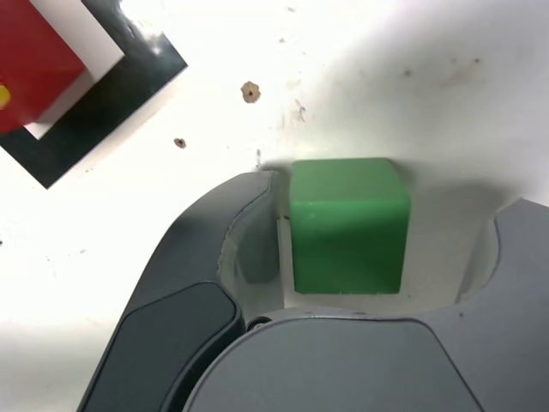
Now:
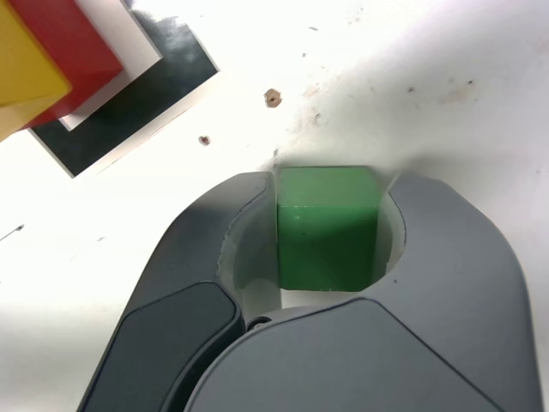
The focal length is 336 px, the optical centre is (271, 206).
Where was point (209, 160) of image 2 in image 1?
[188, 164]
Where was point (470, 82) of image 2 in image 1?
[476, 61]
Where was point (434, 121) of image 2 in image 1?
[436, 108]
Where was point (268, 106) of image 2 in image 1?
[247, 101]
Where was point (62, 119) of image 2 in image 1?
[27, 127]
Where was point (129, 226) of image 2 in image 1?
[110, 237]
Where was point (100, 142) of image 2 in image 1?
[70, 150]
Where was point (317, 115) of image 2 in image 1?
[302, 108]
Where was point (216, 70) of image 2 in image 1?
[185, 65]
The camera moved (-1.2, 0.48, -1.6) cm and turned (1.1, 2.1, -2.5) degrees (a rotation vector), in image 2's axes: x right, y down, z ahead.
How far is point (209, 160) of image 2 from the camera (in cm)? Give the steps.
In image 1: (188, 164)
Lens distortion: small
With the camera's turn undone = (188, 164) rotated by (-1.1, -2.1, 2.5) degrees = (177, 166)
Parallax in x = 177 - 209 = -32 px
Pixels from centre = 177 - 271 = -94 px
Depth = (focal length · move right - pixels from centre · move ahead) / parallax = (336 · (-1.2) - (-94) · (-1.6)) / (-32) = (-403.2 - 150.4) / (-32) = -553.6 / (-32) = 17.3 cm
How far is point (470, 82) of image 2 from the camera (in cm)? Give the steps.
In image 1: (476, 61)
Lens distortion: small
With the camera's turn undone = (476, 61) rotated by (-1.1, -2.1, 2.5) degrees = (464, 80)
Parallax in x = 464 - 470 = -6 px, too small to triangulate
Depth by eye ≈ 14.3 cm
